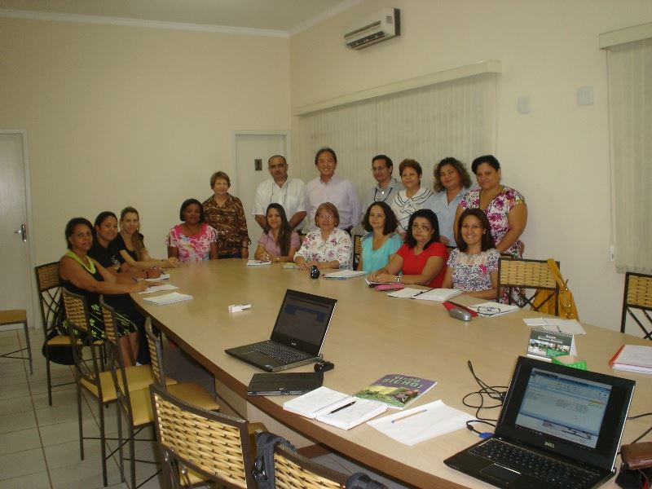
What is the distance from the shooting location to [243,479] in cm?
158

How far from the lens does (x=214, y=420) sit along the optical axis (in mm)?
1534

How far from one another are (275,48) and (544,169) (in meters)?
4.42

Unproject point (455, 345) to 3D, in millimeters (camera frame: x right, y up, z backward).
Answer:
(540, -422, -2457)

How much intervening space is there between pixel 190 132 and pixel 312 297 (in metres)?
5.37

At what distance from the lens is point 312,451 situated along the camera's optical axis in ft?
10.1

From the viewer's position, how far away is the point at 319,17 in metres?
7.02

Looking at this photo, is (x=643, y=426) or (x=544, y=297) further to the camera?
(x=544, y=297)

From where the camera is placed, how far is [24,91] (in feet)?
21.1

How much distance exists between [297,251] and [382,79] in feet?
6.88

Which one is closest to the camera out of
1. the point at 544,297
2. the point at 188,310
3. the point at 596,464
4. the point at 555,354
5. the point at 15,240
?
the point at 596,464

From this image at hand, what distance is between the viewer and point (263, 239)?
556 centimetres

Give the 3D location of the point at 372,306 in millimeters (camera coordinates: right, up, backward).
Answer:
(259, -340, -3266)

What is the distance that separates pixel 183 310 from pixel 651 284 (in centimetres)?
249

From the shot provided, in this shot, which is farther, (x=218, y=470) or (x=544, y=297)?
(x=544, y=297)

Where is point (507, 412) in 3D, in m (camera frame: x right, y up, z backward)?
(0.50, -0.47, -1.65)

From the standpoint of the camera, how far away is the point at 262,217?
645 cm

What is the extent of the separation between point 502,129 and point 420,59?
4.08ft

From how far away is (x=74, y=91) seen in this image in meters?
6.68

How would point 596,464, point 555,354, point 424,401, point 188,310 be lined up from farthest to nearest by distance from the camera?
point 188,310
point 555,354
point 424,401
point 596,464

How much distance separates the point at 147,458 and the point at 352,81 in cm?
468

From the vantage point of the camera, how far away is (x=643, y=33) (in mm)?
3652

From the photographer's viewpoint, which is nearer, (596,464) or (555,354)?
(596,464)
